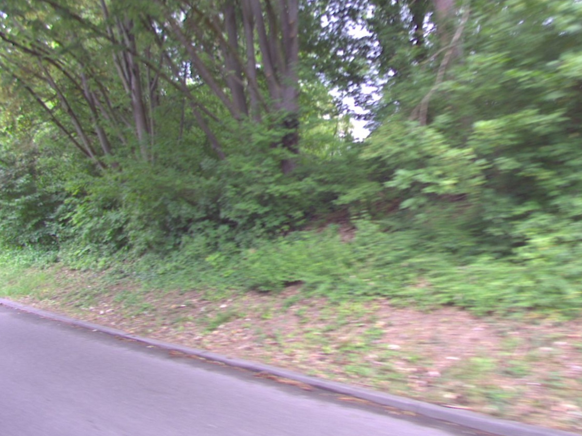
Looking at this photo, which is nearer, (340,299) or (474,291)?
(474,291)

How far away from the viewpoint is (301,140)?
1050 cm

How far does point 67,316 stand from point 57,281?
4.22 m

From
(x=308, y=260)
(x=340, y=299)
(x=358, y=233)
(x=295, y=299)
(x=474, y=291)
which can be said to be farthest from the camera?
(x=358, y=233)

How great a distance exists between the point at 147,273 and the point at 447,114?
276 inches

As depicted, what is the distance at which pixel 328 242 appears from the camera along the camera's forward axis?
8.37 meters

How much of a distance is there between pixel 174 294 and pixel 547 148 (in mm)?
6424

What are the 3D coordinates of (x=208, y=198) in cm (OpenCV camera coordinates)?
(-170, -40, 1099)

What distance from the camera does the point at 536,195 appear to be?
18.6ft

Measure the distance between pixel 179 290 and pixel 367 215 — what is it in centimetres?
355

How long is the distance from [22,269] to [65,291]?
5632 millimetres

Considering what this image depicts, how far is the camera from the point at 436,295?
5.78 m

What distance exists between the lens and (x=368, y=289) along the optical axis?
6.48m

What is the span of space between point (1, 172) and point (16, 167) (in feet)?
7.02

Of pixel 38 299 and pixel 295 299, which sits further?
pixel 38 299

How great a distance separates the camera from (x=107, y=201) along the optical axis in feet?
47.2

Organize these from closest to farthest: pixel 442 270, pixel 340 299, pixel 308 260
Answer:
pixel 442 270, pixel 340 299, pixel 308 260

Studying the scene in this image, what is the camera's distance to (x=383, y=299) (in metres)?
6.22

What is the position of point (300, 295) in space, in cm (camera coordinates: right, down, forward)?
(13, 104, 716)

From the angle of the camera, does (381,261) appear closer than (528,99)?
No

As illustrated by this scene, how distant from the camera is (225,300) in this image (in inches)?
317

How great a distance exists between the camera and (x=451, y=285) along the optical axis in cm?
569

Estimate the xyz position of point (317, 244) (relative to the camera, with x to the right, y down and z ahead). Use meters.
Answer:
(0.45, 0.42, 8.48)
